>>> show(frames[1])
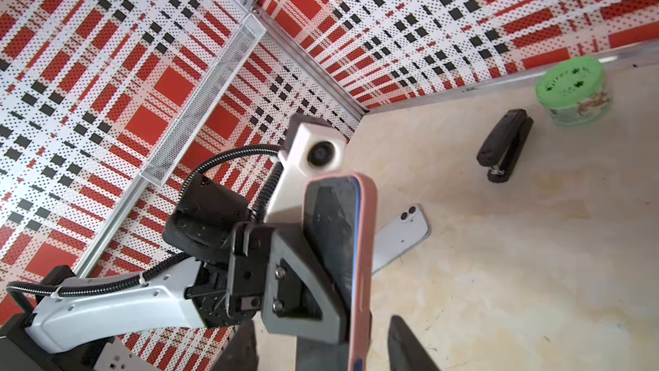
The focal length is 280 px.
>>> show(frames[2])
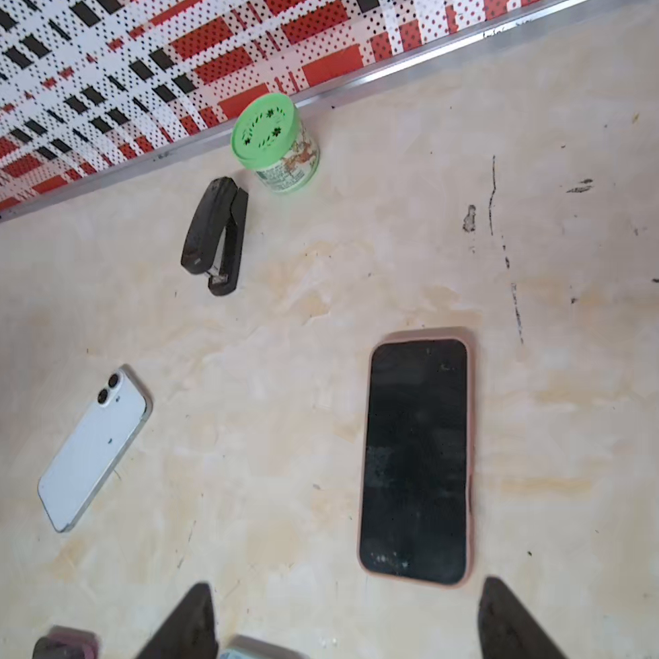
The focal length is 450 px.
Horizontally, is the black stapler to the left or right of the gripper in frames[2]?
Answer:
left
